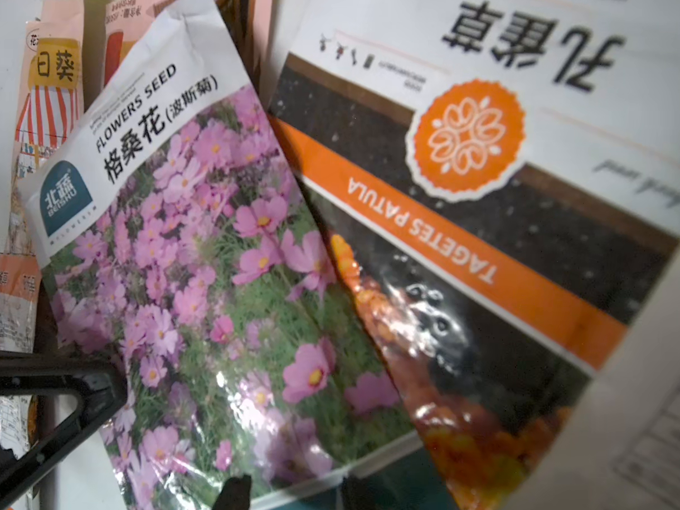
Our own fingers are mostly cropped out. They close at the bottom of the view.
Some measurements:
The in-plane displacement between the gripper axis and the seed bag at 190,278 amounts to thirty-one millimetres left and thirty-six millimetres up.
To be level with the seed bag at 190,278, the gripper must still advance forty-three millimetres.
